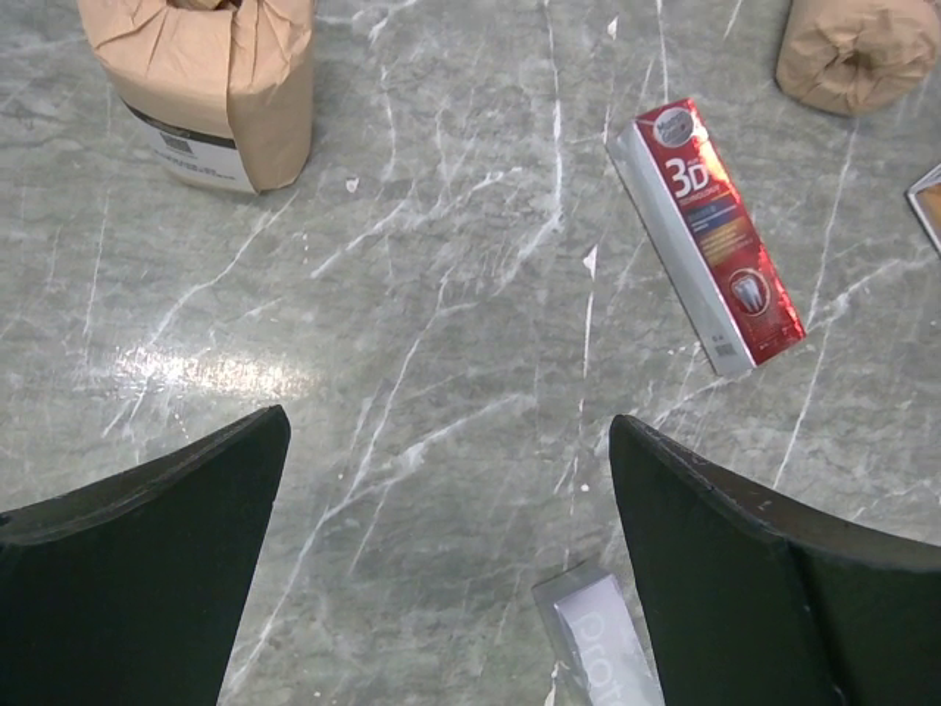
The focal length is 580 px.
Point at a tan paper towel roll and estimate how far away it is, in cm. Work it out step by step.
Location: (216, 84)
Endpoints: (119, 95), (312, 95)
Apparent size = 312 − 119 = 193 px
Physical size ≈ 8.9 cm
Depth = focal length × physical size ÷ apparent size = 580 × 8.9 ÷ 193 = 26.7 cm
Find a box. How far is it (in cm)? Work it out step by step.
Location: (716, 261)
Endpoints: (645, 115), (765, 360)
Apparent size = √((765 − 645)² + (360 − 115)²) = 273 px
Physical size ≈ 19.2 cm
Depth = focal length × physical size ÷ apparent size = 580 × 19.2 ÷ 273 = 40.8 cm
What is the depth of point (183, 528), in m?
0.097
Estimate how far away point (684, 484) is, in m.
0.098
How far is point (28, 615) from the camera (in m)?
0.063
